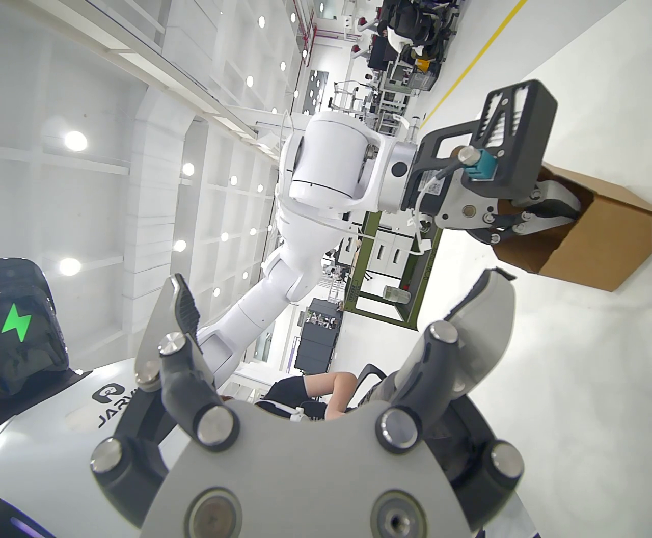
Of pixel 214,268 and pixel 114,98, which one is farther from the camera? pixel 214,268
the depth at pixel 218,172, in meters? Just the number. 5.08
Determine whether pixel 47,307 is positioned farther from the camera than pixel 74,324. Answer yes or no. no
